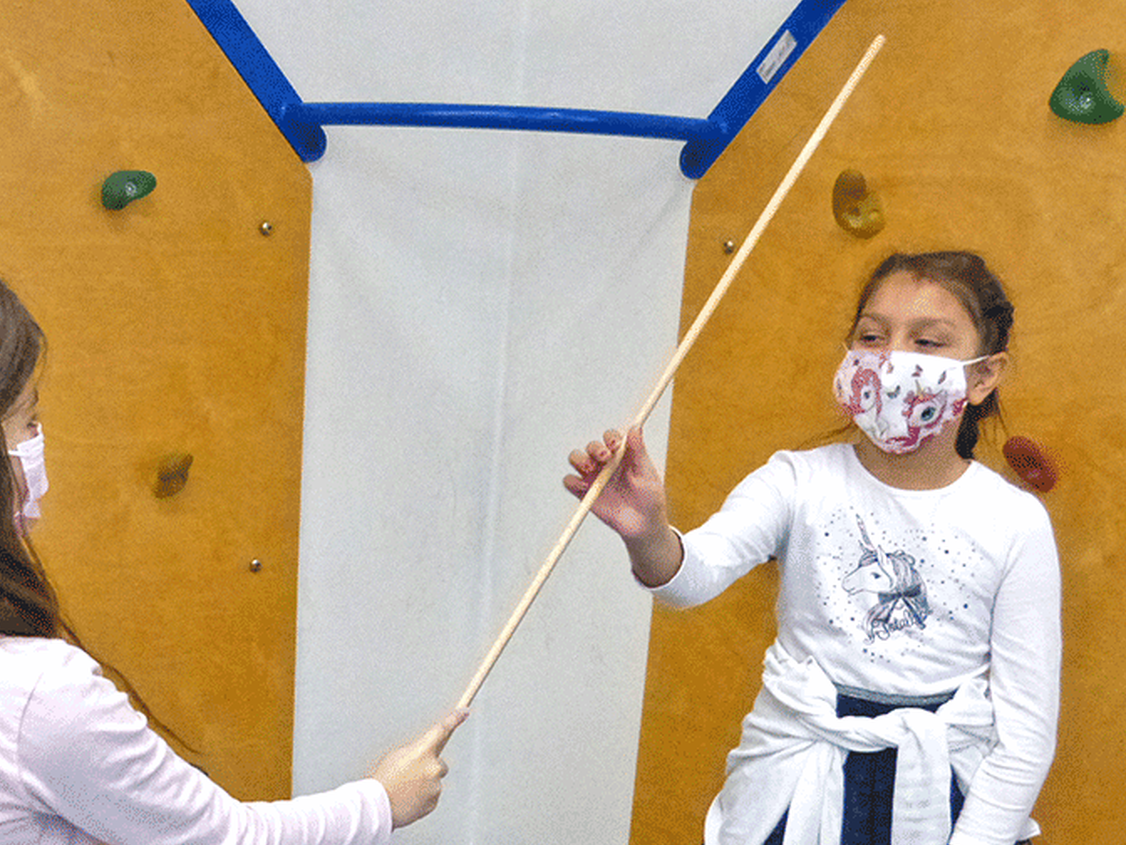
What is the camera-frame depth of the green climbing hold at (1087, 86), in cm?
186.7
